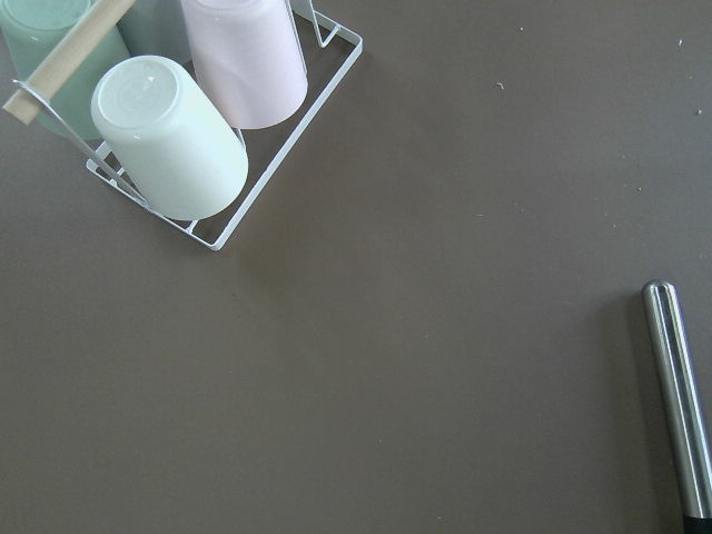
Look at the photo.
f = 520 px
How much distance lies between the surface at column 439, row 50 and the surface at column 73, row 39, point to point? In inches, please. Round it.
About 12 in
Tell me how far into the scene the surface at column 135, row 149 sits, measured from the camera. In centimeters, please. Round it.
About 28 cm
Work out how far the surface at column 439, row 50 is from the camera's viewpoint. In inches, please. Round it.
About 19 in
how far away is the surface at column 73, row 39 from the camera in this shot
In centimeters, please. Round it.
About 27 cm
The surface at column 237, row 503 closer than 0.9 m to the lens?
Yes
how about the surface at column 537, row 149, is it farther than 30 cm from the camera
Yes
